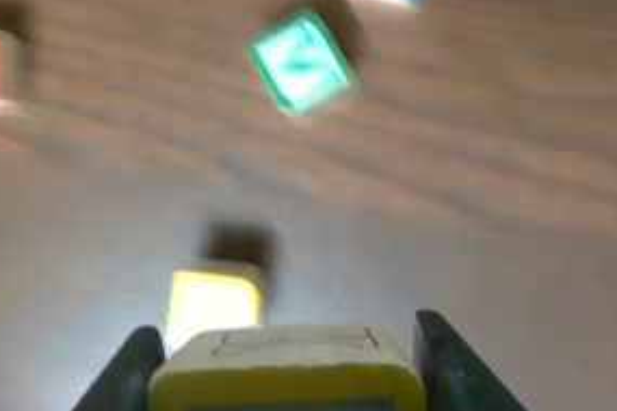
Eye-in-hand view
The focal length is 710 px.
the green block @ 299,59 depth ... 26.5 centimetres
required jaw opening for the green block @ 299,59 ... 3.0 centimetres
